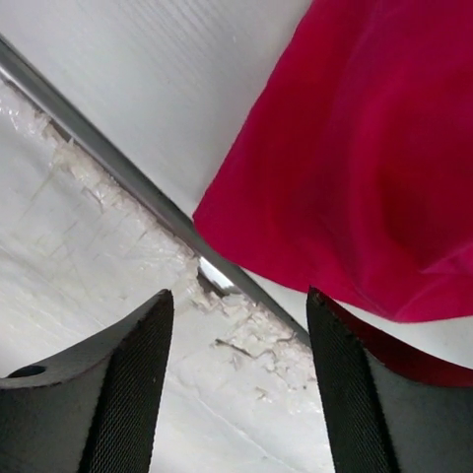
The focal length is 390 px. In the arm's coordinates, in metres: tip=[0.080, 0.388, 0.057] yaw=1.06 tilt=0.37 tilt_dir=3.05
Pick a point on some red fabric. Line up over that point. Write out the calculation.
Red fabric: at (384, 177)
Going straight down, the gripper lands at: (254, 236)
Gap right in the image ≈ 0.050 m
Gap up in the image ≈ 0.040 m
Image right, in the arm's axes = (cos(yaw), sin(yaw)) = (cos(1.06), sin(1.06)) = (0.489, 0.872)
Image up, in the arm's axes = (-sin(yaw), cos(yaw)) = (-0.872, 0.489)
Move = gap right · image right + gap up · image up = 0.050 · (0.489, 0.872) + 0.040 · (-0.872, 0.489) = (-0.010, 0.063) m
Goal = tip + move = (0.080, 0.388) + (-0.010, 0.063) = (0.070, 0.451) m
Length of the move = √((-0.010)² + 0.063²) = 0.064 m
Already lined up (within 0.02 m)? 0.064 ≥ 0.02, so no
